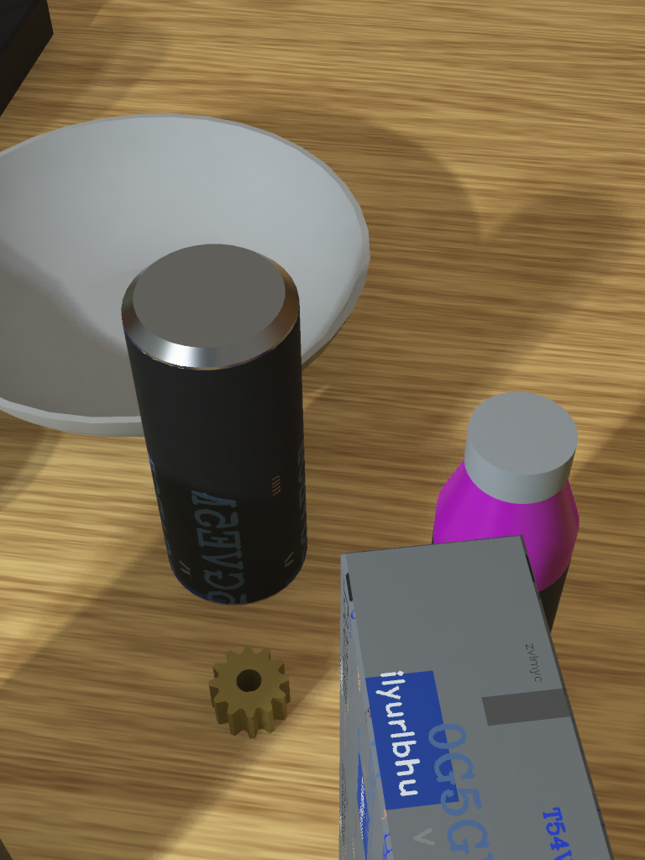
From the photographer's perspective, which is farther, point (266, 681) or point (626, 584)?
point (626, 584)

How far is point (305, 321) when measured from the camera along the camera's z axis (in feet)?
1.638

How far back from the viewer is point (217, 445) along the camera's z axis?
351 mm

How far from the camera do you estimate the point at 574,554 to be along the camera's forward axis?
439 millimetres

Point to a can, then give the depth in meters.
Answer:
(222, 416), 0.341 meters

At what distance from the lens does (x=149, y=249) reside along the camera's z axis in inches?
21.61

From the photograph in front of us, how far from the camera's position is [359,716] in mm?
206

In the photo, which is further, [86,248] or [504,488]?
[86,248]

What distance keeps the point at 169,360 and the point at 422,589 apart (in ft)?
0.466

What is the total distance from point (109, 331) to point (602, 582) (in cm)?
24.0

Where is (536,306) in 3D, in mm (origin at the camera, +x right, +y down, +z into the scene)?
(98, -57, 528)

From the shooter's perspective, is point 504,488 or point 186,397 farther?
point 186,397

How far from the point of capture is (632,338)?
1.688 feet

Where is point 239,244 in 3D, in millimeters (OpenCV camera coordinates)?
(-39, -87, 542)

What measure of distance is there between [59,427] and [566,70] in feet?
1.268

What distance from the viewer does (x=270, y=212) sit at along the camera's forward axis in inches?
21.19

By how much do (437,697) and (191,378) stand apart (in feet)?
0.518

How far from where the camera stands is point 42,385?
19.20 inches
